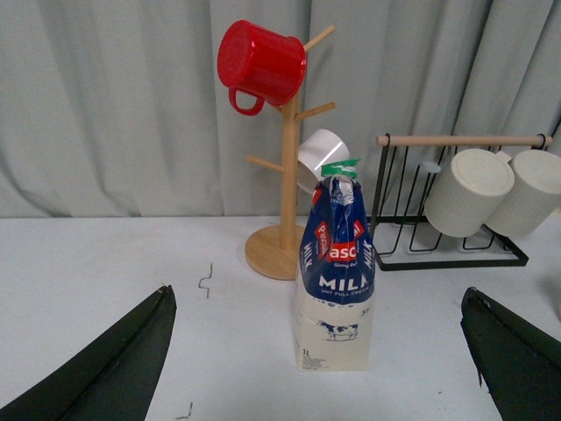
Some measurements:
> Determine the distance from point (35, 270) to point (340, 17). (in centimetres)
Roughly 53.9 cm in a straight line.
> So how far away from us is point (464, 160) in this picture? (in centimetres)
43.1 cm from the camera.
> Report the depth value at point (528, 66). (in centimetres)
The depth is 47.9 cm.
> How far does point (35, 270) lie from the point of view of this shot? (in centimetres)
49.6 cm from the camera.
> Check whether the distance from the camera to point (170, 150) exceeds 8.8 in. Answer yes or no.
yes
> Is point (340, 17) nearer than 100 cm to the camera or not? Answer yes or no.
yes
